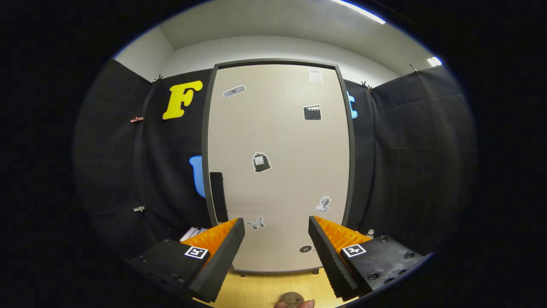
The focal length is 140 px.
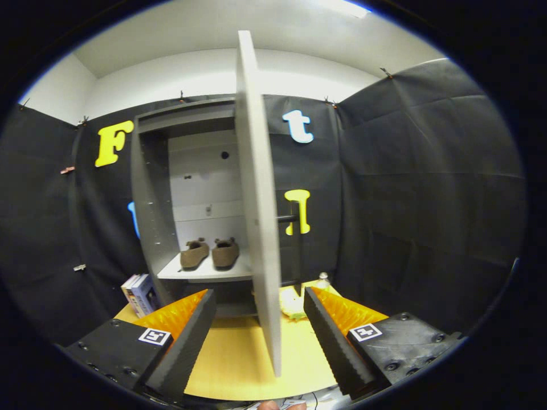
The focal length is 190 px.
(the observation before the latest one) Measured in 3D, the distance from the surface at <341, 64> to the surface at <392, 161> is 38.1 inches.
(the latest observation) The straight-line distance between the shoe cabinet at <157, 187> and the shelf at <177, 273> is 14.6 inches.
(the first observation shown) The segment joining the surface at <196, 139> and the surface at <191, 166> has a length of 7.7 inches.
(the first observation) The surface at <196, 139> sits 29.3 inches from the camera.
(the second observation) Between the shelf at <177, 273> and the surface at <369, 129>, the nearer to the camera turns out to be the shelf at <177, 273>.
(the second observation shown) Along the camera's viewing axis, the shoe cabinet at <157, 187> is 23.9 inches out.
